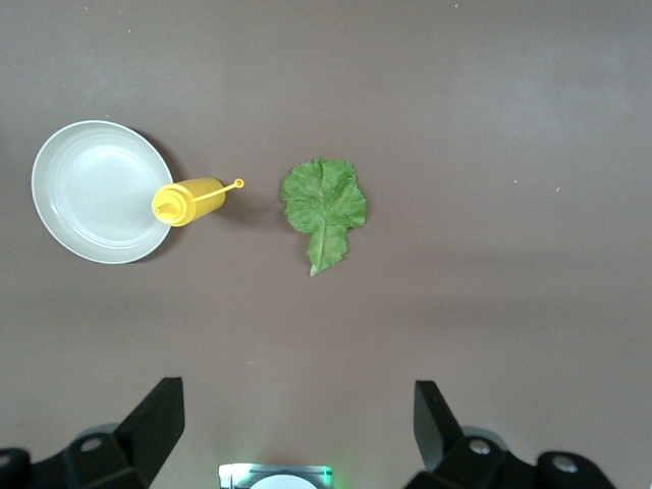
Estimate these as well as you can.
Q: Distance from the jaw tips to the leaf along the approach axis (centimeters)?
A: 40.4 cm along the approach axis.
Q: need to line the fingers up with the yellow squeeze bottle, which way, left or right?
A: It's left for the yellow squeeze bottle.
Q: Along the tool's pointing axis, how far past the tip is the yellow squeeze bottle (centimeters)?
A: 26.7 cm or so.
Q: So if I just push forward from here, do I pass within 4 cm of the leaf? Write 1 for yes and 0 for no.
A: 0
